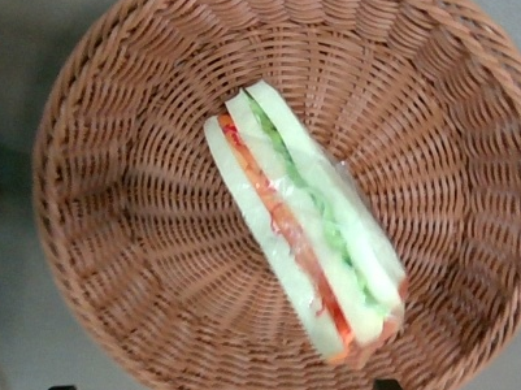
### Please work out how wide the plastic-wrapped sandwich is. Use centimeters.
5.4 cm

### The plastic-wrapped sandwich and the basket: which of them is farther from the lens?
The basket

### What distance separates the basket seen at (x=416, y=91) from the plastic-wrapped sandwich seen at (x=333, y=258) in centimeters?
12.3 cm

